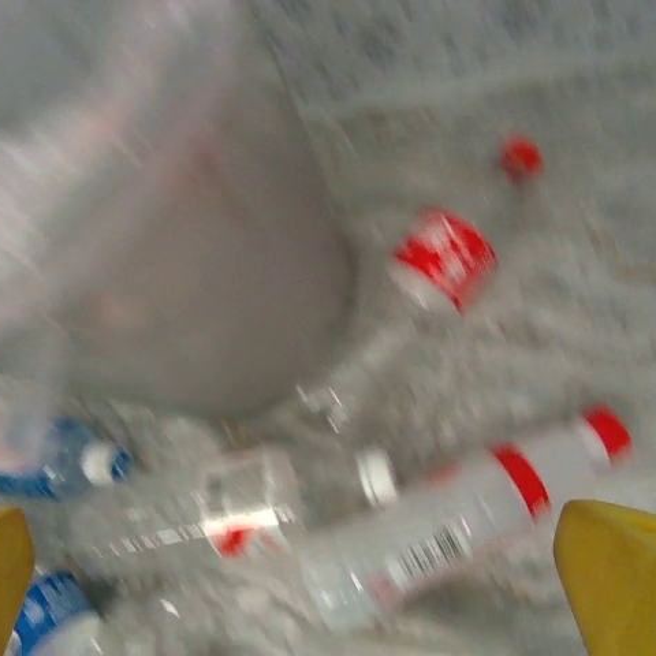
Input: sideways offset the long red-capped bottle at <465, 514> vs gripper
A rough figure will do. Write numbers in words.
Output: Right: ten centimetres
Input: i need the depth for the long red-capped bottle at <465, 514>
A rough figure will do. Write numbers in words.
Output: Twenty-nine centimetres
